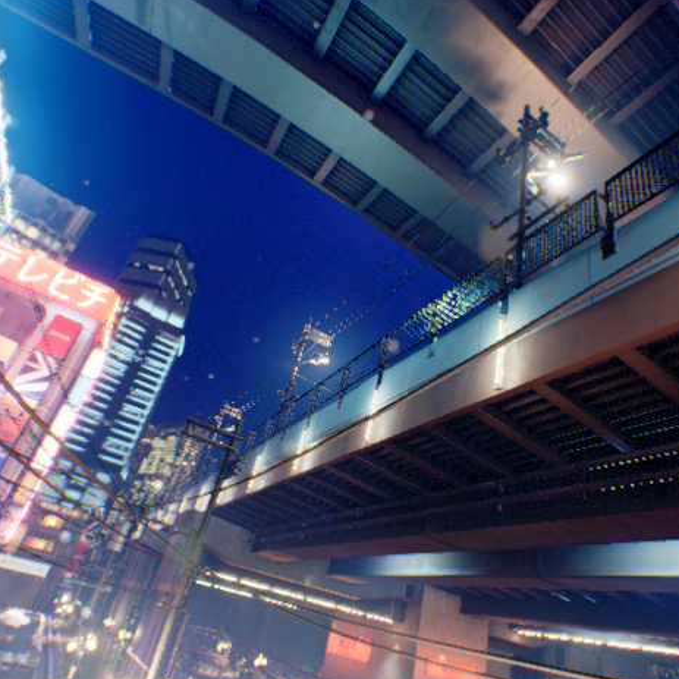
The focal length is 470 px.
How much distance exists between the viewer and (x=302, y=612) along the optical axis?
2466 inches

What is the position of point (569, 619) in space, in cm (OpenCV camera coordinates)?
(1341, 1634, 2530)

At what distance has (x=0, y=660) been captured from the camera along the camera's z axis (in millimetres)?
23030

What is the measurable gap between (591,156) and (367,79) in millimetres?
9685

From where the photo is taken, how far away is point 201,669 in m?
33.8

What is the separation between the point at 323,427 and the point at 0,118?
13144 millimetres

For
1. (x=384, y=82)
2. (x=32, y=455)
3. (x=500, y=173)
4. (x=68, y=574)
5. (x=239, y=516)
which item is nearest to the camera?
(x=384, y=82)

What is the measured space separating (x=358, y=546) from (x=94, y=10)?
2494 centimetres

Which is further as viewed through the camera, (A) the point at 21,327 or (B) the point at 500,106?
(A) the point at 21,327

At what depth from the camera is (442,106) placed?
69.1 ft

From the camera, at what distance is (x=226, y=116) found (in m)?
23.9

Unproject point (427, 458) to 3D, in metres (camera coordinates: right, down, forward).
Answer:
(2.65, 3.61, 13.65)

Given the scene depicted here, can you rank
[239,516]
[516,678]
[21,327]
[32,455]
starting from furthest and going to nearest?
[21,327], [32,455], [516,678], [239,516]

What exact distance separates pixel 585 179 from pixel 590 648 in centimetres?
4925

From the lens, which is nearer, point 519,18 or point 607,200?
point 607,200

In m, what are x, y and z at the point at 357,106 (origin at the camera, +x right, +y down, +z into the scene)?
(0.78, -9.48, 20.65)

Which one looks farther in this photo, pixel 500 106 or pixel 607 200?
pixel 500 106

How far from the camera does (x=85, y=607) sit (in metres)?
39.5

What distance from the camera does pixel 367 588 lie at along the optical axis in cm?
2998

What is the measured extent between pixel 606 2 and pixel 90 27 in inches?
795

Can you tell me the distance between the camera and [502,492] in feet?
41.6

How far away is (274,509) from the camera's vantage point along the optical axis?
75.7ft

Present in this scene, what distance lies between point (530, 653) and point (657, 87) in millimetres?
39719
